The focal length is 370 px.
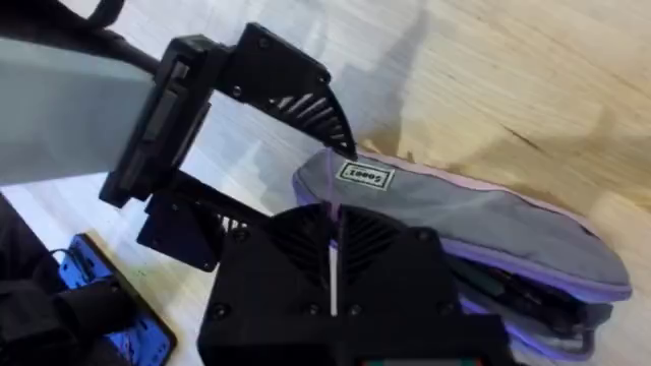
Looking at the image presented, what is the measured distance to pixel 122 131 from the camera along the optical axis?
182 mm

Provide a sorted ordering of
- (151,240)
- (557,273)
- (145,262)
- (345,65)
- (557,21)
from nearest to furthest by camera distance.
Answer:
(557,273), (151,240), (557,21), (345,65), (145,262)

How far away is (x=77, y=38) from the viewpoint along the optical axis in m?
0.192

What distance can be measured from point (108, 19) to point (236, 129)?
196 mm

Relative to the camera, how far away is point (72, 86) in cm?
14.5

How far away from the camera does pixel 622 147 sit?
10.06 inches

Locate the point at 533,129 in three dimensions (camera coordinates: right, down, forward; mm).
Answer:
(151, -36, 277)

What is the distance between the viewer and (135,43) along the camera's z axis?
17.34 inches

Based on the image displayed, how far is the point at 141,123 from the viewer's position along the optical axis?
186 millimetres

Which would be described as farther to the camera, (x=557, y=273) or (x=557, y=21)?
(x=557, y=21)

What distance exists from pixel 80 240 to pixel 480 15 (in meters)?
0.518

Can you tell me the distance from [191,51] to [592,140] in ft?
0.876

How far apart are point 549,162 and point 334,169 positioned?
0.158 m

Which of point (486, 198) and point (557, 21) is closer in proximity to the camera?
point (486, 198)

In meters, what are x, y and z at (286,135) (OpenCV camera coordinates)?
(-0.043, -0.041, 0.362)

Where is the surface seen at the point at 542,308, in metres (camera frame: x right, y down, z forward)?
(0.138, 0.085, 0.241)

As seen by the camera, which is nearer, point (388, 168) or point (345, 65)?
point (388, 168)

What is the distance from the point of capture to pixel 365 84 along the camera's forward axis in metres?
0.328

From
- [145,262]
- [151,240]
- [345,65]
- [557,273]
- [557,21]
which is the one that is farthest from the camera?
[145,262]

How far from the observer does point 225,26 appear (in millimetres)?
389

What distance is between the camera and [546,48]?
0.272m

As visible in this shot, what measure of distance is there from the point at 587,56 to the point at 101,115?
30.5cm

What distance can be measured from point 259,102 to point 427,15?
18.4 cm
